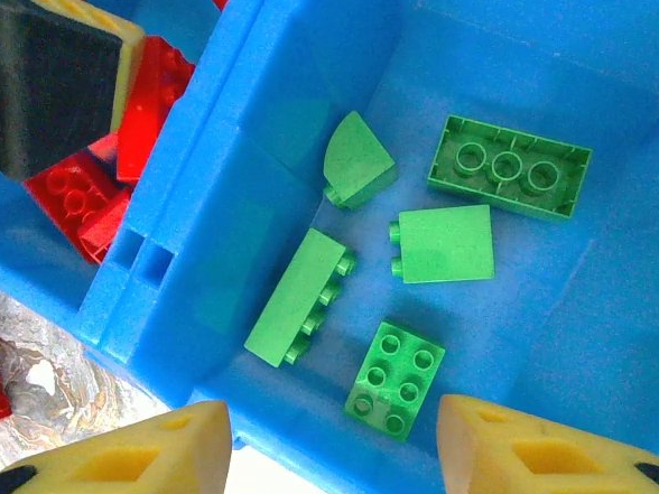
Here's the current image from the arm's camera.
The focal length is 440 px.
Between the spot at pixel [560, 260] and the spot at pixel [65, 421], the one that comes first in depth is the spot at pixel [560, 260].
The camera sees the spot at pixel [456, 174] at a depth of 21.1 centimeters.
The scene depth at the spot at pixel [430, 314] is 21.8 centimeters.
